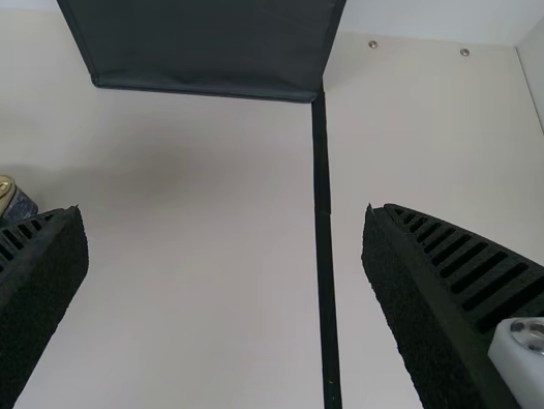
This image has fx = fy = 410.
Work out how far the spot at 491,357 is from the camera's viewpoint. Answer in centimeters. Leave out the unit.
6.6
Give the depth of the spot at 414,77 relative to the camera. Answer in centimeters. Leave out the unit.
57.9
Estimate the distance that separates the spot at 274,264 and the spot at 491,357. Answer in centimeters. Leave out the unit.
38.6
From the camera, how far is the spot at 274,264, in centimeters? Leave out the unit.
44.9
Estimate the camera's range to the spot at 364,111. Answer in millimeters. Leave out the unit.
545
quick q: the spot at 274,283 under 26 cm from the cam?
No
